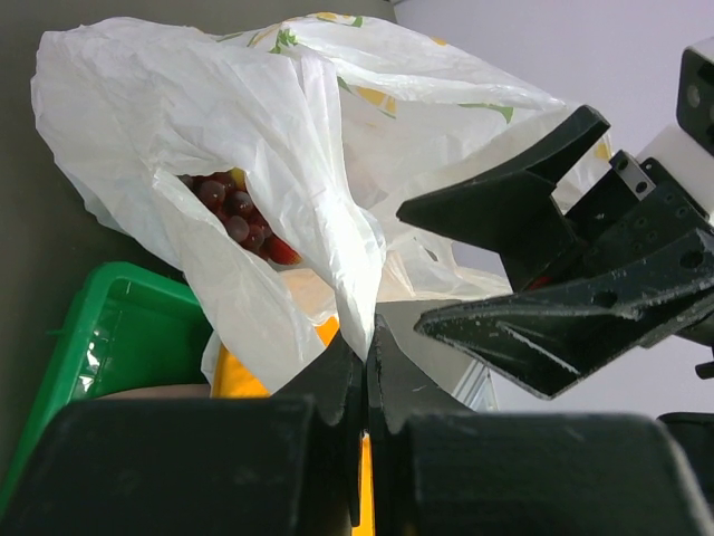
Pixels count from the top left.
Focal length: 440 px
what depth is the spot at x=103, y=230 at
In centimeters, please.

33.0 cm

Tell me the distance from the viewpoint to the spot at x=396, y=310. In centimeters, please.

67.4 cm

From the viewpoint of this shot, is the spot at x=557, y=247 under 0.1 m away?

no

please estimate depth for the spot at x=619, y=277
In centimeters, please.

17.5 cm

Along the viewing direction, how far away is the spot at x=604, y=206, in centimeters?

23.8 cm

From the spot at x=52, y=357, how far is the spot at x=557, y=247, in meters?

0.315 m

